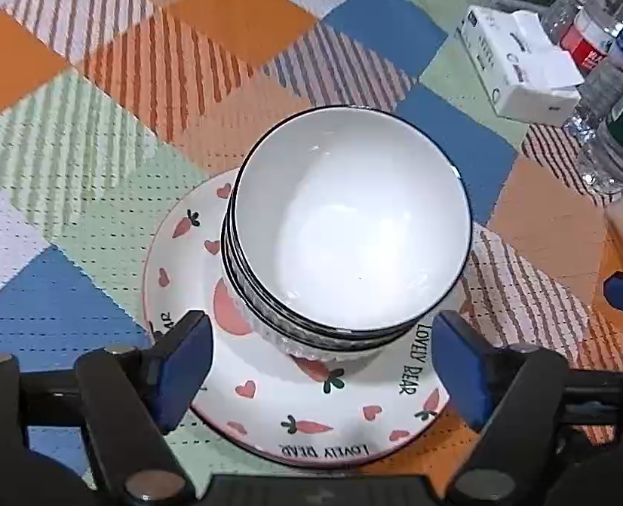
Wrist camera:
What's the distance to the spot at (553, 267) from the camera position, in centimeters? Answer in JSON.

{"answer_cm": 45.9}

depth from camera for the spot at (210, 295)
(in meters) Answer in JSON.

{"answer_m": 0.336}

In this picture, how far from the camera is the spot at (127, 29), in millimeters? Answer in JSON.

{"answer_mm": 475}

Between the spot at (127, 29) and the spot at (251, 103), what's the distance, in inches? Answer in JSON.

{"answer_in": 5.7}

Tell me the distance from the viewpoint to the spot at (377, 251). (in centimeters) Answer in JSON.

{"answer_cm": 29.6}

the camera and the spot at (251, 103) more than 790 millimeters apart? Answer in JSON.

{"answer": false}

